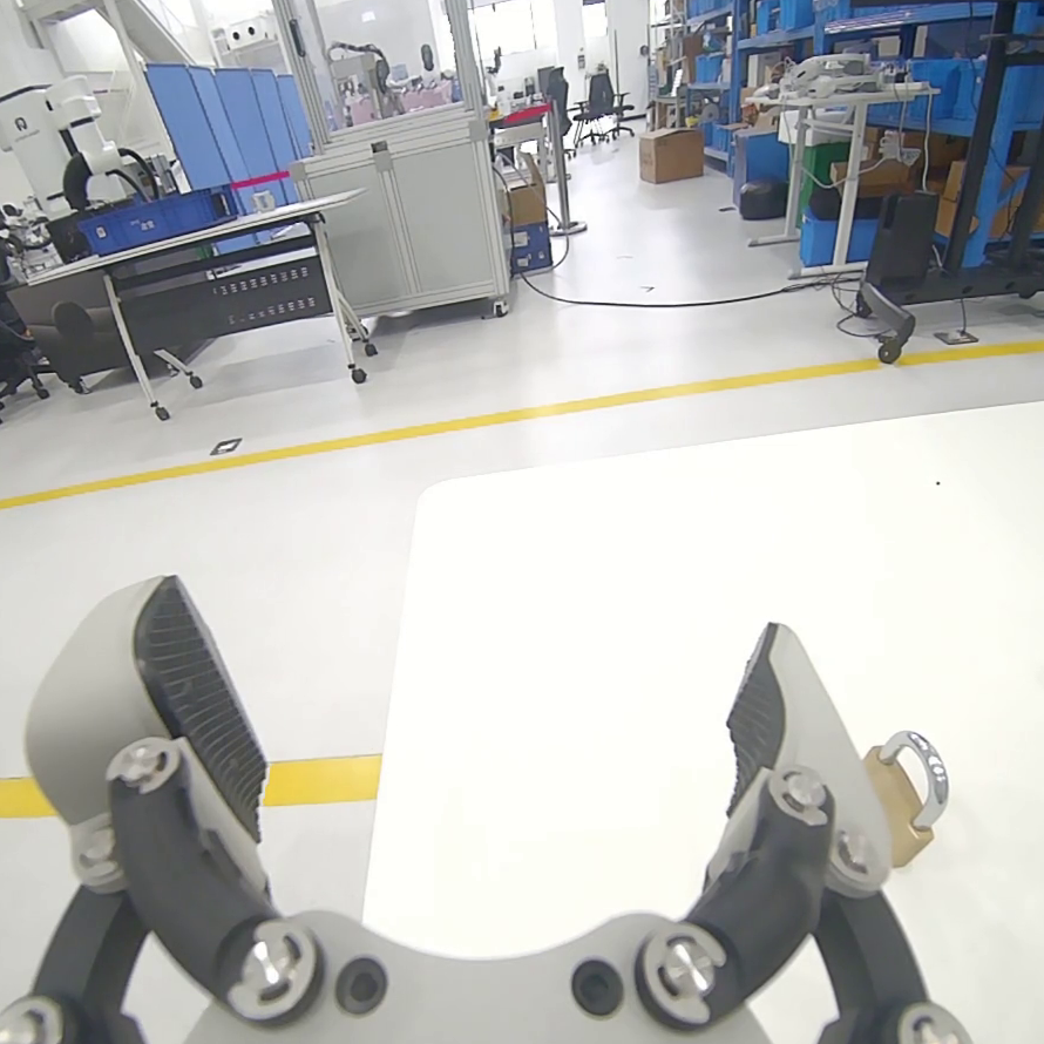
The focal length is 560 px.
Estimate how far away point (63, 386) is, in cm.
339.8
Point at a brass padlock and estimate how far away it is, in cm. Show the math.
Location: (913, 817)
Edge pixels: (895, 734), (927, 845)
Size in the image = √((927 - 895)² + (845 - 734)²) = 116 px
True size ≈ 5.0 cm
Distance = focal length × true size / size in the image = 560 × 5.0 / 116 = 24.1 cm
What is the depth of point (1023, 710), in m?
0.282
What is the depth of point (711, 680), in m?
0.329
